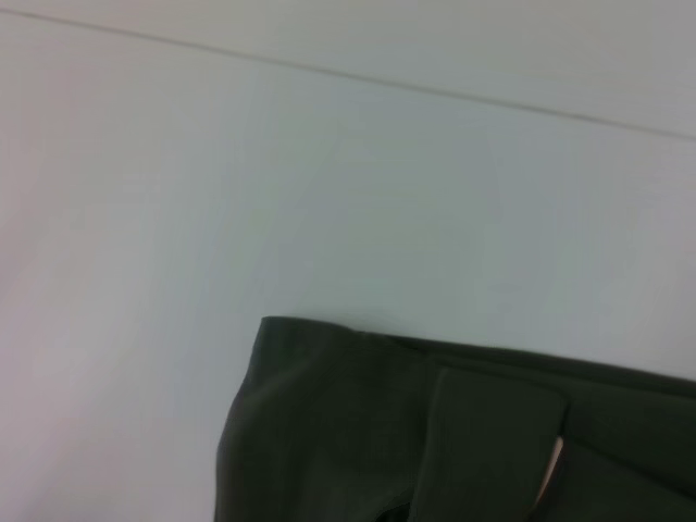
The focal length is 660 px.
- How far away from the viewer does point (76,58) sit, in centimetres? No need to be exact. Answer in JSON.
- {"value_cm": 57}
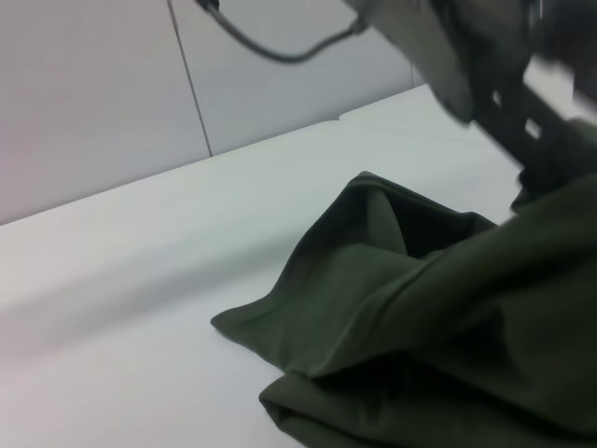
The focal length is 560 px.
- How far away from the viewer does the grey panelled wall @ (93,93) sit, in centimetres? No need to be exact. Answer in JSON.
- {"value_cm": 74}
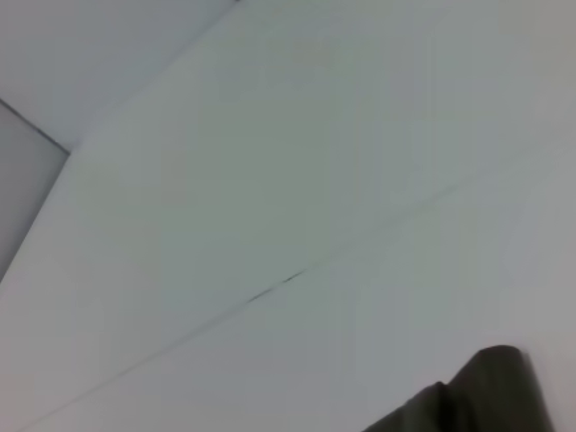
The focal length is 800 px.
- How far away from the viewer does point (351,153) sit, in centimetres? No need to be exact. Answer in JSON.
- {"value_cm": 52}
